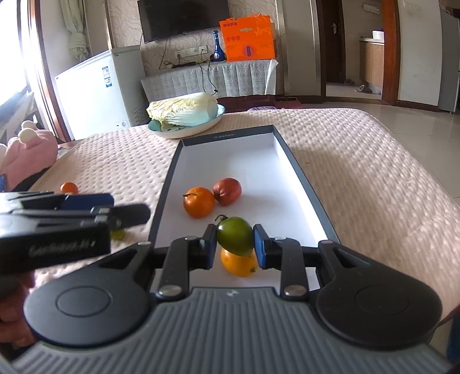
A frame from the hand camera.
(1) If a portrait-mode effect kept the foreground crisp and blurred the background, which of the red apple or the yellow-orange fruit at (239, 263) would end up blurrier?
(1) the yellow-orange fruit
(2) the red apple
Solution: 2
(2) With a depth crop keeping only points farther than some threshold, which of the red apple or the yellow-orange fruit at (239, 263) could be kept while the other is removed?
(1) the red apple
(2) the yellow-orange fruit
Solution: 1
